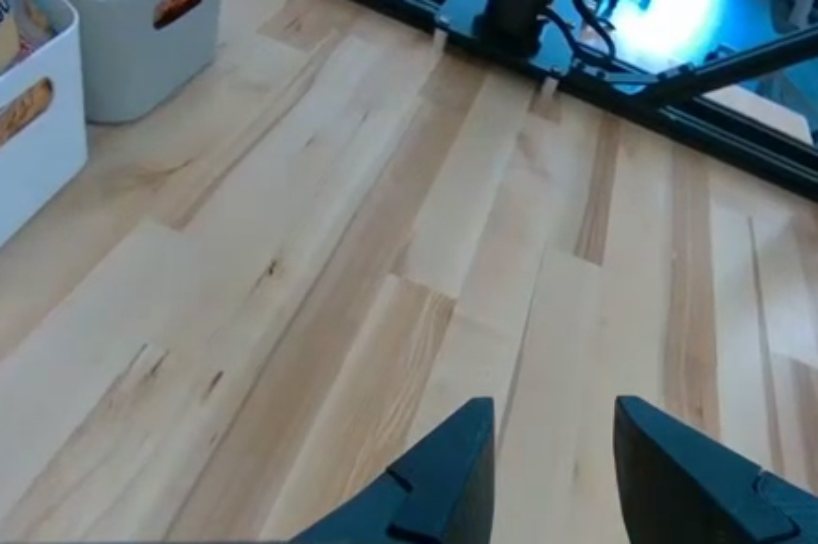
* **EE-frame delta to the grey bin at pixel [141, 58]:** 21.3 centimeters left, 8.0 centimeters up, 27.0 centimeters forward.
